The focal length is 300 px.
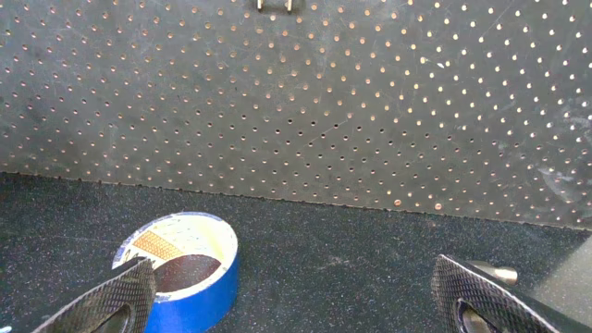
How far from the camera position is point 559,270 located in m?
0.32

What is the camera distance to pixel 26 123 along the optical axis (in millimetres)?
352

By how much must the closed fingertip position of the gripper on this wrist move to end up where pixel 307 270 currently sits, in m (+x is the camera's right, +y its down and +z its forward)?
(0.012, 0.066, 0.190)

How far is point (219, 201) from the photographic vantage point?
0.37m

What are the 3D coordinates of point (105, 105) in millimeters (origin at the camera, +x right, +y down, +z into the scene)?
(-212, -71, 338)

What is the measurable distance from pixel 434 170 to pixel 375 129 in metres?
0.09

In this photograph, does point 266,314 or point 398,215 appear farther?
point 398,215

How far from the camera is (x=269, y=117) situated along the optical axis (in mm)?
336

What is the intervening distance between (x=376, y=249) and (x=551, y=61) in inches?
10.20

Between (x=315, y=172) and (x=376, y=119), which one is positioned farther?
(x=315, y=172)

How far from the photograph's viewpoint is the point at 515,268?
0.32 metres

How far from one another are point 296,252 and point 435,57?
242 mm

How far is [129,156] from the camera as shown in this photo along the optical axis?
0.36 metres

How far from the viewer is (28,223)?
31.1 centimetres

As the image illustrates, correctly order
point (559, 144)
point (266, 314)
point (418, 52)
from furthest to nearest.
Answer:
1. point (559, 144)
2. point (418, 52)
3. point (266, 314)

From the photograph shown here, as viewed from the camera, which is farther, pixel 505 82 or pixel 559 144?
pixel 559 144

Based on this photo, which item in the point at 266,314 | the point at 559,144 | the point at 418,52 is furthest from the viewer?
the point at 559,144

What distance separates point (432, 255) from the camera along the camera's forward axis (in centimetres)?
32.0

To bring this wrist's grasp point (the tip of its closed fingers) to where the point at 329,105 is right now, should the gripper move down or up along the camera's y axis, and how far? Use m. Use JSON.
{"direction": "up", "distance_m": 0.099}

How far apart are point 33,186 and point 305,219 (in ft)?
1.08

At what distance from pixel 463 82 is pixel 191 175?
32.3 centimetres

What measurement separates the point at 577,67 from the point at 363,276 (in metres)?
0.30

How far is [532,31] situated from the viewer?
0.29 metres

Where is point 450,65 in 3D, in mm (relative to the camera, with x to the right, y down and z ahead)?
(160, -107, 307)

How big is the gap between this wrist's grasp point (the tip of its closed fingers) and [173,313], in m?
0.15

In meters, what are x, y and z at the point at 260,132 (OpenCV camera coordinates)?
(-0.039, -0.042, 0.344)

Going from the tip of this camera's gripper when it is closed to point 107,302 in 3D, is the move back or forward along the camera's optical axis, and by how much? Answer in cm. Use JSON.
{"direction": "back", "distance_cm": 2.7}
